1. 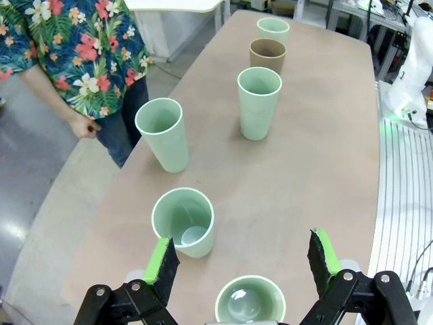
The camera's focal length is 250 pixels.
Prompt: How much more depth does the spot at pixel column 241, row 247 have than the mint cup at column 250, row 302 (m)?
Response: around 0.077 meters

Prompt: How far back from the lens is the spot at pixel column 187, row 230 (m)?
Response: around 0.468 meters

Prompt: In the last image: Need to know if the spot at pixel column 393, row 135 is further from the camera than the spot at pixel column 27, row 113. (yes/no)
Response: no

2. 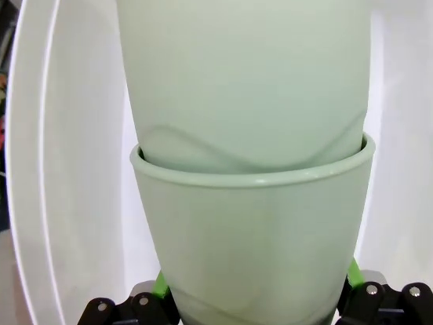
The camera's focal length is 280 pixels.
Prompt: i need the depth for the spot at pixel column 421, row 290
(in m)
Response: around 0.076 meters

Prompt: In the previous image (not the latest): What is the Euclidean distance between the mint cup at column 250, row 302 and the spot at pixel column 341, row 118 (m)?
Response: around 0.521 meters

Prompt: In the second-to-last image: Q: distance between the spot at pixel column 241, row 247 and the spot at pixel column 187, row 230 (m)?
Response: around 0.112 meters

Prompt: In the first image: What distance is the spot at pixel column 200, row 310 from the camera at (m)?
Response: around 0.408 meters

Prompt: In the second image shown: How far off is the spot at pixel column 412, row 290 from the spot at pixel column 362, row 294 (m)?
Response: around 0.020 meters

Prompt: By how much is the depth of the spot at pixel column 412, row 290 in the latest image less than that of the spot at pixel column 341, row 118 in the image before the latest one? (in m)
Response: 0.536 meters

